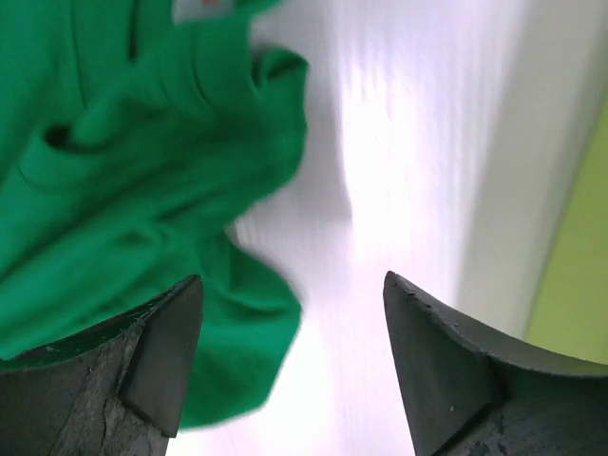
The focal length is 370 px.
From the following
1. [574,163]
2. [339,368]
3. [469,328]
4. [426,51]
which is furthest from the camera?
[339,368]

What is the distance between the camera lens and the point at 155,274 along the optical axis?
0.596ft

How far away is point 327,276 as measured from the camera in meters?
0.192

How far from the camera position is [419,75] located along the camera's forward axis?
0.154 m

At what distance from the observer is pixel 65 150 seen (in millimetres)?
152

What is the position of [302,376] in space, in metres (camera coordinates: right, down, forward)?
(-0.001, 0.086, 0.220)

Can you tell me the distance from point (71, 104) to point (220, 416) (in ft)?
0.591

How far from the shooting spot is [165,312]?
0.341ft

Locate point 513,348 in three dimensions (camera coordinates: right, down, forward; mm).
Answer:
(45, 25, 79)

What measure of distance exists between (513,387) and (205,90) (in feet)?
0.450

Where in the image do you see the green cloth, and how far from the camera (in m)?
(123, 172), 0.159 m

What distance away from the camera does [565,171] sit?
17.7 cm

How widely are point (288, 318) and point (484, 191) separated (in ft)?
0.384

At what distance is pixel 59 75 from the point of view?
5.61 inches

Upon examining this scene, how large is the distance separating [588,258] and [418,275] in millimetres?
81

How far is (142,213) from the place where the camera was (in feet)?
0.536

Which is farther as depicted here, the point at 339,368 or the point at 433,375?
the point at 339,368

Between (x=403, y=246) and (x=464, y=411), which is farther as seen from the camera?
(x=403, y=246)
